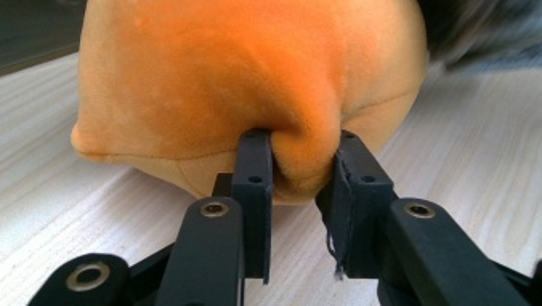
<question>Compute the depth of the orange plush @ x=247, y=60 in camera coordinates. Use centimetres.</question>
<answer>Measured from the camera, the orange plush @ x=247, y=60 is 9 cm away.</answer>
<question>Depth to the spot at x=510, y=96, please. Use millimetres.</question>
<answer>The spot at x=510, y=96 appears at a camera distance of 244 mm.</answer>
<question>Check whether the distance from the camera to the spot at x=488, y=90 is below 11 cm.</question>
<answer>No</answer>
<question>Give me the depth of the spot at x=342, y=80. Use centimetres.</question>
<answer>The depth of the spot at x=342, y=80 is 10 cm.</answer>
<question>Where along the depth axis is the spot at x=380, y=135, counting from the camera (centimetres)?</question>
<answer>Measured from the camera, the spot at x=380, y=135 is 15 cm away.</answer>
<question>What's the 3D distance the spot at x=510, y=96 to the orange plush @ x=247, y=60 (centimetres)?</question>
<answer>From the spot at x=510, y=96 to the orange plush @ x=247, y=60 it is 24 cm.</answer>
